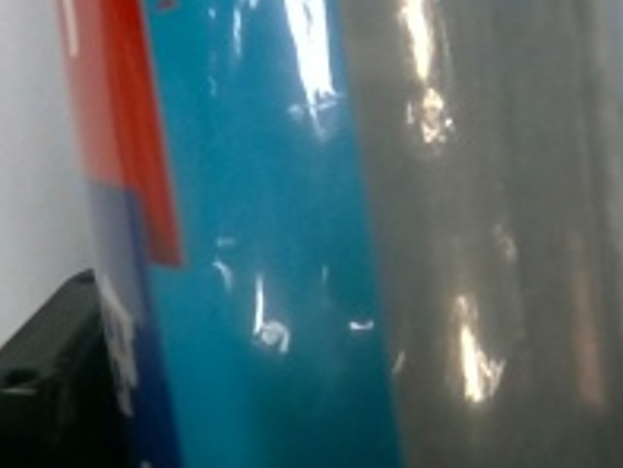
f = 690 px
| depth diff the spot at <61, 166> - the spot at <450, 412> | 6 cm. |
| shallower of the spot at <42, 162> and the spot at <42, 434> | The spot at <42, 434>. |
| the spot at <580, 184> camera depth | 5 cm. |
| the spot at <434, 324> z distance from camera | 5 cm. |
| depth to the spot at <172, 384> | 5 cm. |
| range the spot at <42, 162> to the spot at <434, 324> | 8 cm. |
